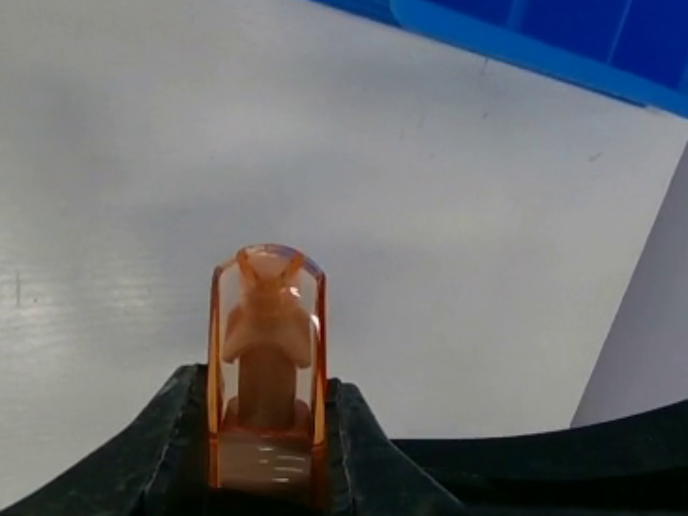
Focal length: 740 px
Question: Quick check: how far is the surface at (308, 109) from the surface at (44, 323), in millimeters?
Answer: About 152 mm.

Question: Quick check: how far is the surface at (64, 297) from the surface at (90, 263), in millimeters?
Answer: About 18 mm.

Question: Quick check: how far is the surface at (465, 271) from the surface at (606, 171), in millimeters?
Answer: About 144 mm.

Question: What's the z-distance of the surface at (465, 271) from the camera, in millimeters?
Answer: About 475 mm.

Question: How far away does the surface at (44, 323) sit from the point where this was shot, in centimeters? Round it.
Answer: About 30 cm.

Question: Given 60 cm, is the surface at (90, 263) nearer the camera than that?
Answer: Yep.

